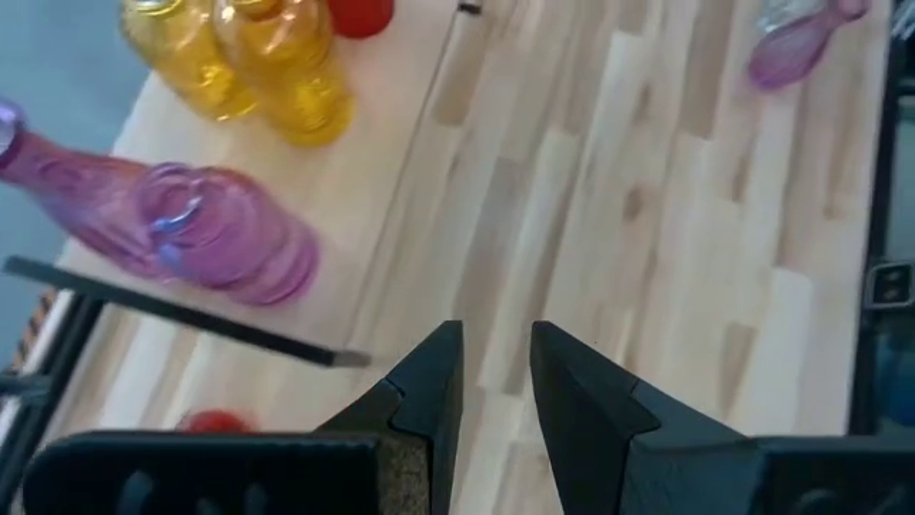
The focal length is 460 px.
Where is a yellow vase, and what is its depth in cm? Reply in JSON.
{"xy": [275, 33], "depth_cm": 23.3}
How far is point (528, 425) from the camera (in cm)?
43.5
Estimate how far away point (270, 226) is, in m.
0.232
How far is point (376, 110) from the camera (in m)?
0.335
